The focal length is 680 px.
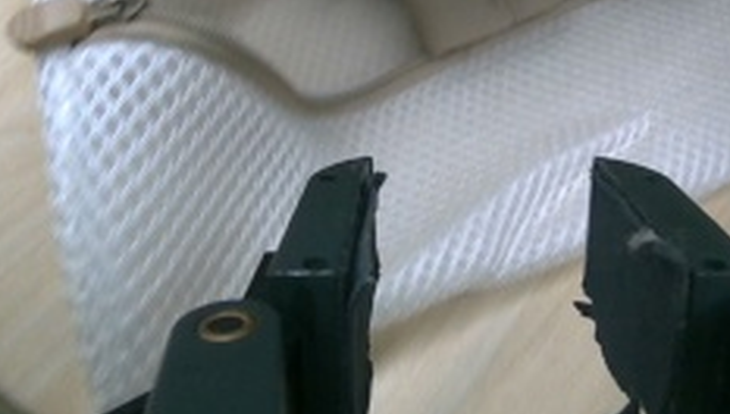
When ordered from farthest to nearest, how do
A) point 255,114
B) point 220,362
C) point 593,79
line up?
point 593,79, point 255,114, point 220,362

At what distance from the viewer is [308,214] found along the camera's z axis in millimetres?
90

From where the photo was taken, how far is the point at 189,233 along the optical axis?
14.8cm

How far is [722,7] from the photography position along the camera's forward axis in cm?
20.5

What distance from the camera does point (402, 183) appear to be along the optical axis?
0.609 ft

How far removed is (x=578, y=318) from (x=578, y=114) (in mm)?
59

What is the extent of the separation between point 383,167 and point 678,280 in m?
0.121

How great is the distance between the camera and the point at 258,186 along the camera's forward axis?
0.164m

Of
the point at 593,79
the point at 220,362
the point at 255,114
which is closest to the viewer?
the point at 220,362

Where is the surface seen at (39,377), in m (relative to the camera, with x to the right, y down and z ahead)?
(-0.079, 0.041, 0.177)

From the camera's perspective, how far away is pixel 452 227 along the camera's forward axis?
18.2 cm

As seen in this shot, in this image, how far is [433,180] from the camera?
0.610ft

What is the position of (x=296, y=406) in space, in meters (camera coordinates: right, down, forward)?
(-0.007, 0.022, 0.078)

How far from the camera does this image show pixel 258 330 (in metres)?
0.072

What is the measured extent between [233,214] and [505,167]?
0.250 feet

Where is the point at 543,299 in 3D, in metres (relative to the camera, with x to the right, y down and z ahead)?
(0.047, 0.024, 0.178)

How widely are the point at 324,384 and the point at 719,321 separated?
0.142 ft

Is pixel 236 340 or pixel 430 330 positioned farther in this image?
pixel 430 330

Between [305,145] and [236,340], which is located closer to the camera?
[236,340]

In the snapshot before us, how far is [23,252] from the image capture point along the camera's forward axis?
0.191 metres

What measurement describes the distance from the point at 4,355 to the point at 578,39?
179 mm

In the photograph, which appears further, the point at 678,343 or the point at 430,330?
the point at 430,330
